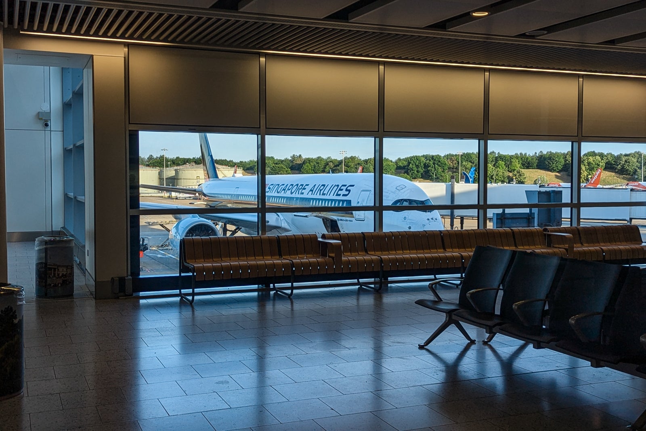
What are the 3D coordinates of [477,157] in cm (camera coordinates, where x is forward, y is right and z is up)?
(1184, 291, 109)

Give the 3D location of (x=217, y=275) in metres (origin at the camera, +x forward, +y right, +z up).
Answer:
(8.95, -1.50, -0.85)

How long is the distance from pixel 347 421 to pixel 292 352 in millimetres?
1948

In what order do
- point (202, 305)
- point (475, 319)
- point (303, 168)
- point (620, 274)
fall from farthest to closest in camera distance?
point (303, 168), point (202, 305), point (475, 319), point (620, 274)

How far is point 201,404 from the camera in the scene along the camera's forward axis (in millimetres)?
4797

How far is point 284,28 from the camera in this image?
845cm

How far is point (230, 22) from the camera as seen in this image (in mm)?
8102

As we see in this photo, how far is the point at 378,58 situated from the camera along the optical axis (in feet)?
34.4

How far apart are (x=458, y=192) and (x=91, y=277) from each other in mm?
6588

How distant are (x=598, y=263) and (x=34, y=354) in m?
5.31

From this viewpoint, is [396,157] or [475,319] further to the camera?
[396,157]

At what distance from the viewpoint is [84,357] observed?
242 inches

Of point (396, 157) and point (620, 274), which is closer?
point (620, 274)

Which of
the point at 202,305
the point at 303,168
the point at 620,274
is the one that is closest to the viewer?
the point at 620,274

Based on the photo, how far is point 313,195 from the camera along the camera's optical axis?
1056cm

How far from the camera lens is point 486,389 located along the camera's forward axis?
17.0 feet

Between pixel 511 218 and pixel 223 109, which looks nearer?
pixel 223 109

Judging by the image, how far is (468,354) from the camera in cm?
627

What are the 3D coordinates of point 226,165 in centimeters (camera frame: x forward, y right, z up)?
(1004, -154, 80)

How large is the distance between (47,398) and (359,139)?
717 cm

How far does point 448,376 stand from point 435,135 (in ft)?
21.2

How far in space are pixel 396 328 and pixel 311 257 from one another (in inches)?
109

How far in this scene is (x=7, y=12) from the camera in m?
7.66
